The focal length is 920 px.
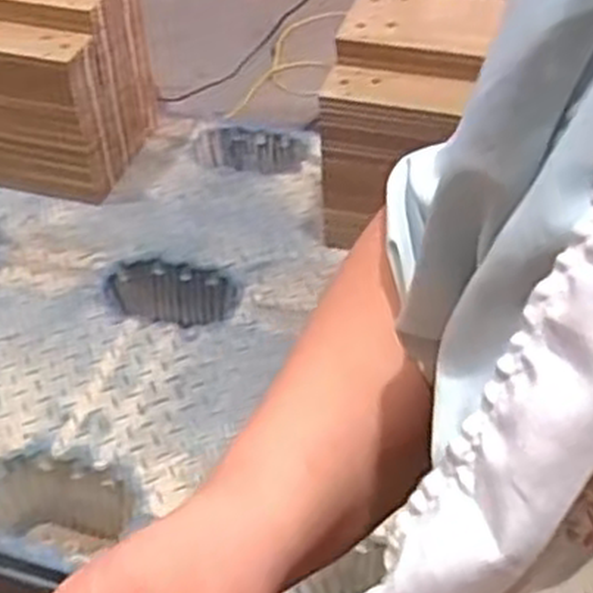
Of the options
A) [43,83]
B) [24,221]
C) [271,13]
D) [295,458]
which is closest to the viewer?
[295,458]

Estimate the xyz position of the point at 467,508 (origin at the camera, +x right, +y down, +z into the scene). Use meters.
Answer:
(0.041, 0.050, 0.223)

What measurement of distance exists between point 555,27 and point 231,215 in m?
1.406

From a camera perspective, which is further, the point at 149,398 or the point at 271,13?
the point at 271,13

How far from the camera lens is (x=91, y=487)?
1.323m

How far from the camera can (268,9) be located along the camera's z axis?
2.464 meters

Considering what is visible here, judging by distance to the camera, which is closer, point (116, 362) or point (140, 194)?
point (116, 362)

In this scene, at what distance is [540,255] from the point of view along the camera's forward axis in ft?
0.787

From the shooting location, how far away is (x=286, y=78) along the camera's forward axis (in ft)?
7.019

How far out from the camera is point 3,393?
1.407 meters

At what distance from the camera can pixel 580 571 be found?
8.12 inches

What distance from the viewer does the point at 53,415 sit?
137.3 centimetres

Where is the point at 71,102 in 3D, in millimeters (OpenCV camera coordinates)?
(-384, -330, 1538)

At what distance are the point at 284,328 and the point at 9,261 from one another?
1.719 feet

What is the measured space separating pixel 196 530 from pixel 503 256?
0.150 m

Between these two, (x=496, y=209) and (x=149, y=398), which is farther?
(x=149, y=398)

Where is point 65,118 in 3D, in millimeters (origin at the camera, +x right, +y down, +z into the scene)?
(-398, -306, 1558)

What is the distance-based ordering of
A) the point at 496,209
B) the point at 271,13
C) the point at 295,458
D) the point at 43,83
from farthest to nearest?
the point at 271,13 → the point at 43,83 → the point at 295,458 → the point at 496,209

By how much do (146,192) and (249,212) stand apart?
0.709ft

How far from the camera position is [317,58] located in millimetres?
2191

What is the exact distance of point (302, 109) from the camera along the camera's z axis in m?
2.174

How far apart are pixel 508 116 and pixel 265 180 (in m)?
1.438

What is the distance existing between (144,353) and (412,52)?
61.5cm
